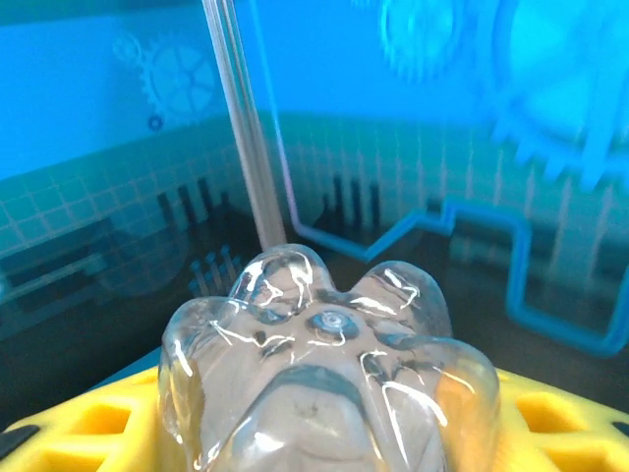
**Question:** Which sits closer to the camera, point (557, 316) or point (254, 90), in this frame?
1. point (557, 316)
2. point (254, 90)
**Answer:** 1

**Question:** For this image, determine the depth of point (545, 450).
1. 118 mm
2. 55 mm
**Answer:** 2

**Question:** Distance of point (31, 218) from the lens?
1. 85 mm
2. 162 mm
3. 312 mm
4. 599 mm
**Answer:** 4

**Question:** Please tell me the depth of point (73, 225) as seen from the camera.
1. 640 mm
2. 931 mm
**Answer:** 1

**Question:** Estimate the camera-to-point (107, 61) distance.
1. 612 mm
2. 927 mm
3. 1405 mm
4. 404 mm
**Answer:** 1

